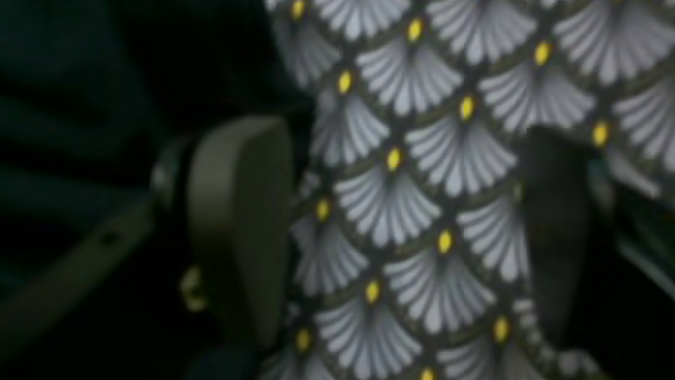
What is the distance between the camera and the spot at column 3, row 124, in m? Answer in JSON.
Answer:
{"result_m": 0.158}
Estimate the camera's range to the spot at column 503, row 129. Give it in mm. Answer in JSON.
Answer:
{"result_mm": 151}
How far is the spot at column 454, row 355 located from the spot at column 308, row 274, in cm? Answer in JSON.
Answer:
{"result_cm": 4.9}
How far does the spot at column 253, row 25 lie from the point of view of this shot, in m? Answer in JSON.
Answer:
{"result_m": 0.155}
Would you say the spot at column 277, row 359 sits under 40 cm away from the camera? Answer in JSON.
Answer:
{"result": true}
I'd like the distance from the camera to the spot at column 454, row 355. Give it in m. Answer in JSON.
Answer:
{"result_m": 0.148}
